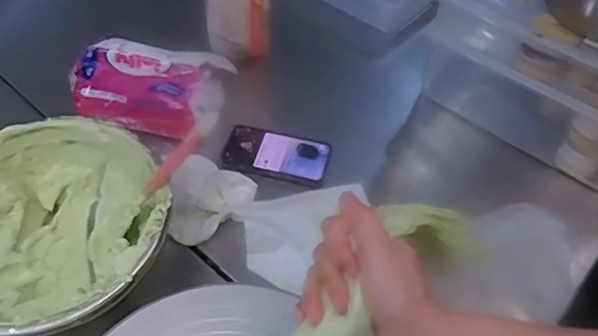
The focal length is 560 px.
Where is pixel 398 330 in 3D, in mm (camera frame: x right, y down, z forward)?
(59, 96, 334)

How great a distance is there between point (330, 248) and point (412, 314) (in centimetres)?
6.8

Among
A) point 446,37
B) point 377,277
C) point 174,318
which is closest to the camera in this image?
point 377,277

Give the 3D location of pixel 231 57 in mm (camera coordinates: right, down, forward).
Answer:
(-107, -177, 899)

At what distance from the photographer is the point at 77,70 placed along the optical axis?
784 mm

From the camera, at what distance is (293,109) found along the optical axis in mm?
950

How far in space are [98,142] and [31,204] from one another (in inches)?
4.73

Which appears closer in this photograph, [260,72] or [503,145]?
[503,145]

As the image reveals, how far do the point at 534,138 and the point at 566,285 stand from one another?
21.4cm

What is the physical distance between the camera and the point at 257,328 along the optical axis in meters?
0.502

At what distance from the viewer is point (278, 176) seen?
764mm

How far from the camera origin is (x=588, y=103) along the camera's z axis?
2.258 feet

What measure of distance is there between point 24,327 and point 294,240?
30.8 cm

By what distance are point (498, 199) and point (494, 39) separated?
0.215m

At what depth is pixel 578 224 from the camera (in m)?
0.728

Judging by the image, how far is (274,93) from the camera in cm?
95.0

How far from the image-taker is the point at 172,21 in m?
1.427

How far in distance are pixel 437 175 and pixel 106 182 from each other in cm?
45.2

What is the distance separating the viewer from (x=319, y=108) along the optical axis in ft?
3.098

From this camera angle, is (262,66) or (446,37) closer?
(446,37)

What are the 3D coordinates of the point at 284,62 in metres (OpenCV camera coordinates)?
(-0.025, -0.175, 0.939)

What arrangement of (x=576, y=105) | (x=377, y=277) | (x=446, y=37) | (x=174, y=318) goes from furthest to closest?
1. (x=446, y=37)
2. (x=576, y=105)
3. (x=174, y=318)
4. (x=377, y=277)
